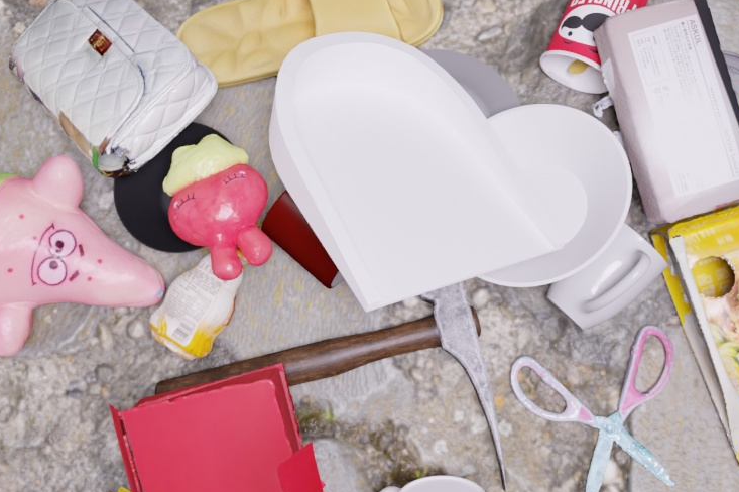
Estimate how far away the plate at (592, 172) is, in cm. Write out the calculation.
Endpoints: (545, 103), (545, 284)
Physical size ≈ 16.1 cm
Apparent size = 284 - 103 = 181 px
Focal length ≈ 930 px
Distance from the camera = focal length × physical size / apparent size = 930 × 16.1 / 181 = 82.7 cm
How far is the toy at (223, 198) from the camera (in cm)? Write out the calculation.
Endpoints: (217, 134), (217, 278)
Physical size ≈ 12.6 cm
Apparent size = 278 - 134 = 144 px
Distance from the camera = focal length × physical size / apparent size = 930 × 12.6 / 144 = 81.4 cm
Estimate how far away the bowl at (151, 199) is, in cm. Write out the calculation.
Endpoints: (192, 122), (159, 251)
Physical size ≈ 12.5 cm
Apparent size = √((192 - 159)² + (251 - 122)²) = 133 px
Distance from the camera = focal length × physical size / apparent size = 930 × 12.5 / 133 = 87.4 cm
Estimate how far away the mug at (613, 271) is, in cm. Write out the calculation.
Endpoints: (565, 315), (651, 245)
Physical size ≈ 9.5 cm
Apparent size = √((651 - 565)² + (315 - 245)²) = 111 px
Distance from the camera = focal length × physical size / apparent size = 930 × 9.5 / 111 = 79.6 cm
